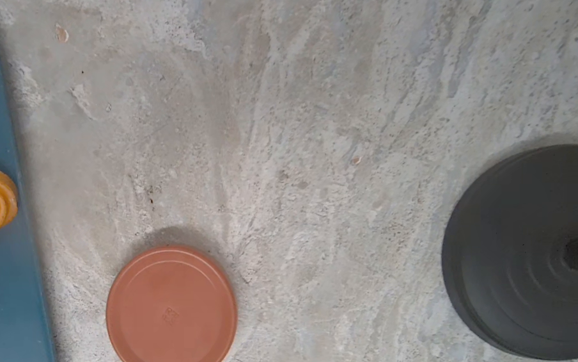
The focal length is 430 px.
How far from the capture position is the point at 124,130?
275 millimetres

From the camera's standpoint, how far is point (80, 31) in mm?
278

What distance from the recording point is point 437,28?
0.317m

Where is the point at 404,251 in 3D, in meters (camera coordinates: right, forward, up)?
(0.067, 0.297, -0.043)

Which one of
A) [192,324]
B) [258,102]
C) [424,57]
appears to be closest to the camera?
[192,324]

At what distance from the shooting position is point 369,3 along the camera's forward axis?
1.025 feet

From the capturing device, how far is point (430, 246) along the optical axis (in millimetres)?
300

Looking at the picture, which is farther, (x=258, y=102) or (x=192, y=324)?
(x=258, y=102)

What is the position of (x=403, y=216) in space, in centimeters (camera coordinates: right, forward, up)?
(6.6, 29.9, -2.3)

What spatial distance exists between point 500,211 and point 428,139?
0.179 ft

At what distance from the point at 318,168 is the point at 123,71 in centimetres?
13.7

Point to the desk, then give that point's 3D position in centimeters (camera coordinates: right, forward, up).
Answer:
(291, 76), at (-0.2, 29.8, 5.8)

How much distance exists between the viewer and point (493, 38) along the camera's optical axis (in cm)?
32.2

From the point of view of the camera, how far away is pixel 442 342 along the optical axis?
0.962 feet

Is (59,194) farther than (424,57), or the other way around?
(424,57)

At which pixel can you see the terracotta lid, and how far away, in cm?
(171, 314), 24.9 cm

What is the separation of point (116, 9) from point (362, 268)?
8.63 inches

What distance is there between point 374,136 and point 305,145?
0.135ft

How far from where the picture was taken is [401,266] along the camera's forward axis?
0.968 feet
